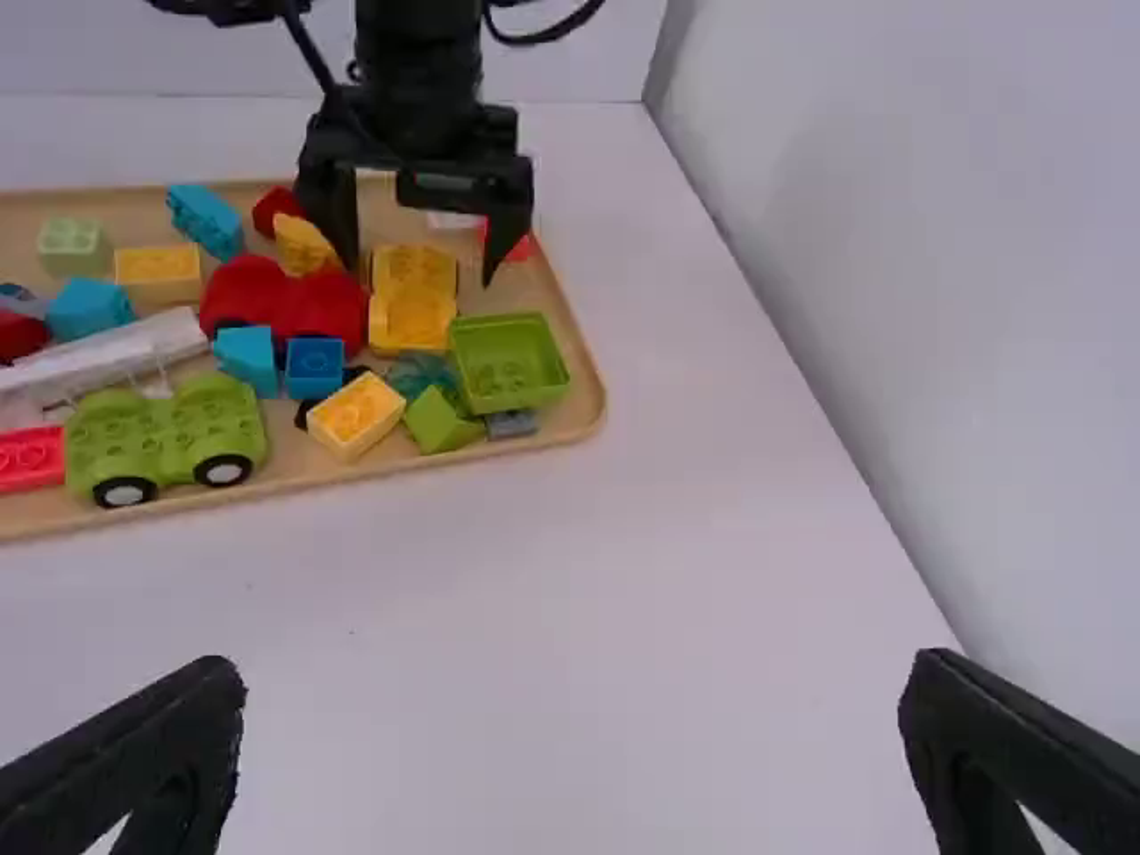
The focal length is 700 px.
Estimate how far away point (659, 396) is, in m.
0.494
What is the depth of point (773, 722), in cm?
37.6
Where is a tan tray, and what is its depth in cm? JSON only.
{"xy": [586, 398], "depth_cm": 47.5}
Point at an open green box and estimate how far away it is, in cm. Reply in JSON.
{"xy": [508, 362], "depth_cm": 44.3}
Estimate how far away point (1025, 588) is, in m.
0.410
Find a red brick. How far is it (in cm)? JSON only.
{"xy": [31, 456], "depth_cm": 36.3}
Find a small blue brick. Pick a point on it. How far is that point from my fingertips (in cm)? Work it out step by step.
Where the fingertips would meet: at (577, 692), depth ≈ 9.5 cm
Small blue brick: at (316, 369), depth ≈ 41.7 cm
Ahead = object depth − fingertip depth = 41.7 − 9.5 = 32.2 cm
Right of the fingertips ≈ -15.4 cm
Down from the fingertips ≈ -7.4 cm
Total distance = √(ahead² + right² + down²) = √(32.2² + (-15.4)² + (-7.4)²) = 36.5 cm
